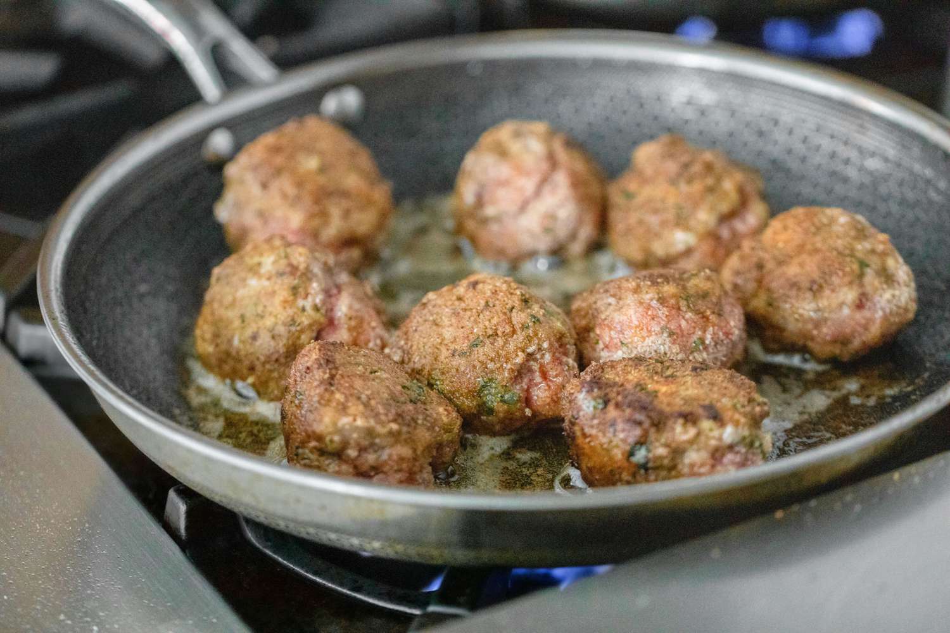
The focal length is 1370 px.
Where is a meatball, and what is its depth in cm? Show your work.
Pixel: (661, 420)
Opposite edges: (564, 422), (767, 413)
Span in pixels = √((767 − 564)² + (422 − 413)²) = 203 px
Actual span ≈ 5.0 cm
Distance = focal length × actual span ÷ span in pixels = 1370 × 5.0 ÷ 203 = 33.7 cm
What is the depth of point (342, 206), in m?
0.441
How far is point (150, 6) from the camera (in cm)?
45.1
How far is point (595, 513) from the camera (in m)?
0.310
